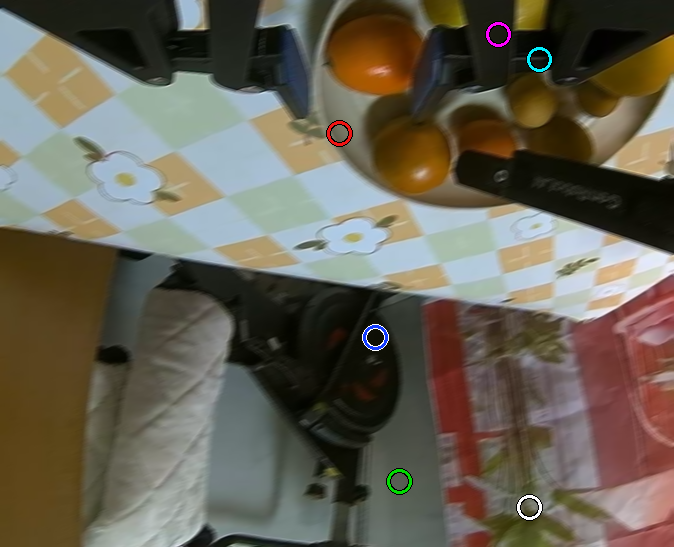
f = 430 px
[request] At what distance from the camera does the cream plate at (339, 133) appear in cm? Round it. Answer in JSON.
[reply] {"estimate_cm": 21}
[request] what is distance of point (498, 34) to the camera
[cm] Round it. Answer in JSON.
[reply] {"estimate_cm": 6}
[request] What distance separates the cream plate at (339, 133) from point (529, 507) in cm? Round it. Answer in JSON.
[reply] {"estimate_cm": 99}
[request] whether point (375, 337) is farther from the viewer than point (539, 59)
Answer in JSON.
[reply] {"estimate": true}
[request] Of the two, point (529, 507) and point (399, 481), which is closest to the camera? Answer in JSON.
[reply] {"estimate": "point (529, 507)"}
